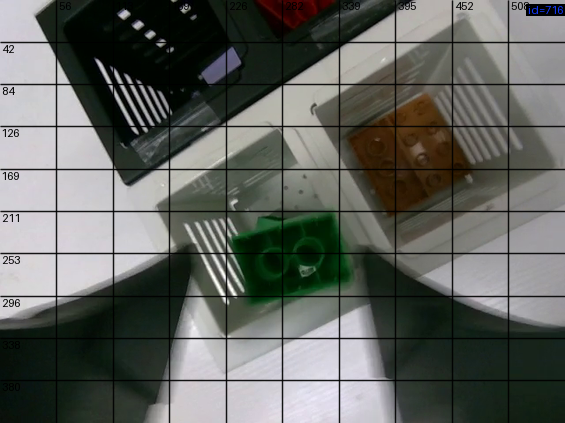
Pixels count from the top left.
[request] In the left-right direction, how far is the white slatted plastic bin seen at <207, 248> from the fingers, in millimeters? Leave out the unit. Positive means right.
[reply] -42
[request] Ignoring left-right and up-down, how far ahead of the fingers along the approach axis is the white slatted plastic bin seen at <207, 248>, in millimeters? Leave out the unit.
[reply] 30
